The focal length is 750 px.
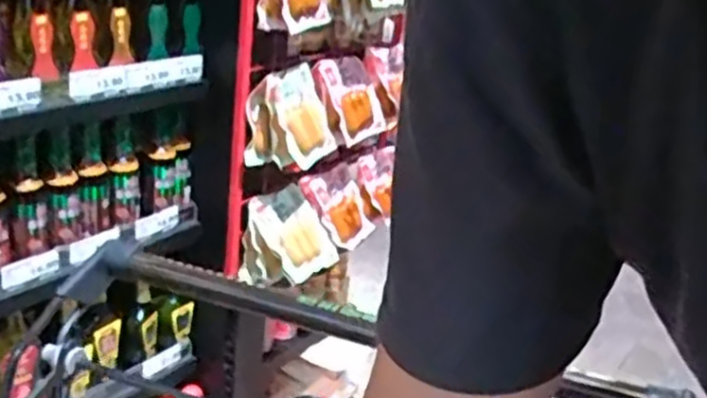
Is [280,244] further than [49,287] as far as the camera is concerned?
Yes

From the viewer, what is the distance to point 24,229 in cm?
98.0

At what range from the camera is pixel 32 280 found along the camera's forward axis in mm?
1006

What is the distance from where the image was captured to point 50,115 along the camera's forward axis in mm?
955

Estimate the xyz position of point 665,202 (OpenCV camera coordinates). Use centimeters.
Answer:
(10.5, 0.1, 26.4)

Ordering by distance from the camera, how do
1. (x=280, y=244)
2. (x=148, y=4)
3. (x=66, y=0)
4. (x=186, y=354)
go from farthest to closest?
(x=186, y=354) → (x=280, y=244) → (x=148, y=4) → (x=66, y=0)

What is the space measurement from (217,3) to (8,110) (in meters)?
0.383

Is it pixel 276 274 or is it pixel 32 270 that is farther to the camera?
pixel 276 274

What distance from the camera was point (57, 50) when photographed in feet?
3.152

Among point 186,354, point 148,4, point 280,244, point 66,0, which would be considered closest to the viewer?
point 66,0

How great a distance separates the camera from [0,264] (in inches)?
38.30

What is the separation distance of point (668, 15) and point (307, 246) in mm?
994

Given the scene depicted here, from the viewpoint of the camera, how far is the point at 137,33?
105.3 cm

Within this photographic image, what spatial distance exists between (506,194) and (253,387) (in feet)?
4.141

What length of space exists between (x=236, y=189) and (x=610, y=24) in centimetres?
97.9

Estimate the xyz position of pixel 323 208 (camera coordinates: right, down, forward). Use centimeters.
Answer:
(-5.4, 1.6, 132.7)

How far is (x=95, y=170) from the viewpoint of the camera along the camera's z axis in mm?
1076

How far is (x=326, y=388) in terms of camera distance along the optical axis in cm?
165.6

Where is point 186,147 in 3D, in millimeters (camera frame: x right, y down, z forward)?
(-273, -85, 1221)

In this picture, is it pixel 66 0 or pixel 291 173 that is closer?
pixel 66 0

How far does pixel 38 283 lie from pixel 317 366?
0.770 metres

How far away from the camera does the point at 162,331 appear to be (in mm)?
1295

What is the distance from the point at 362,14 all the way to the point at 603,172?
1.005 m
